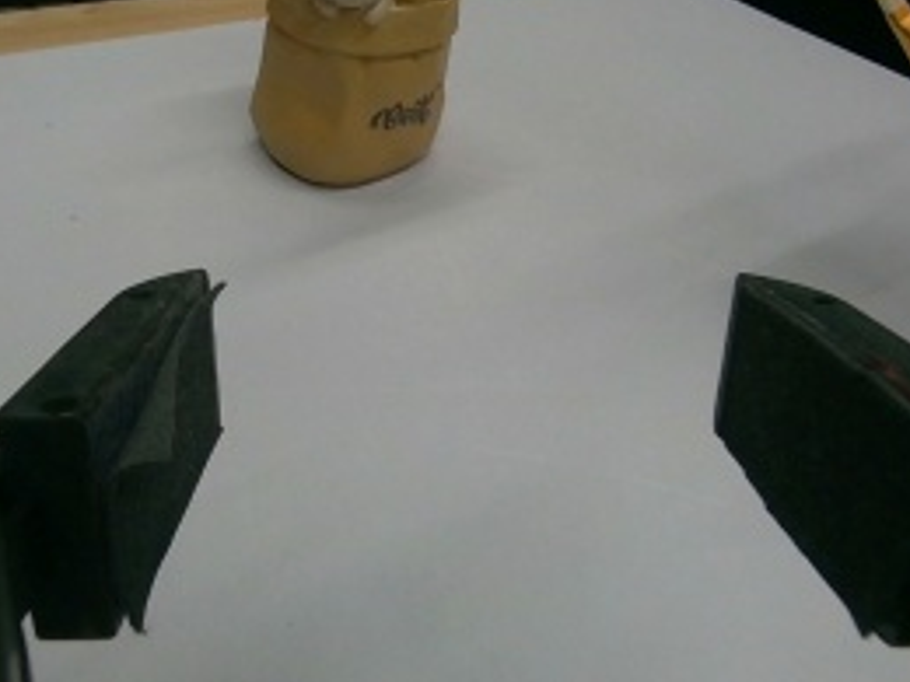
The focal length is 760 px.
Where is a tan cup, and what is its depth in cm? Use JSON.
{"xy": [351, 92], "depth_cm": 29.8}
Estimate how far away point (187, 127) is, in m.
0.350
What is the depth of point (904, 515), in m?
0.069
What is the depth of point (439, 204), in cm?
33.1
